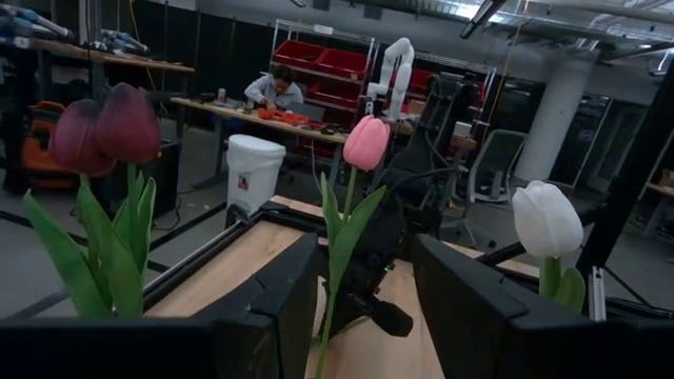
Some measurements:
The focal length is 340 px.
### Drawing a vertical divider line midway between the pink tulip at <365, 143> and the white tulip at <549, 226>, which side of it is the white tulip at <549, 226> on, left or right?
right

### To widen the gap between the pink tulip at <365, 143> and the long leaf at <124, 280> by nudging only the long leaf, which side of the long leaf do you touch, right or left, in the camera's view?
right

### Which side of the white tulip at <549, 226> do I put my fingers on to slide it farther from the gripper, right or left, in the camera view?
left

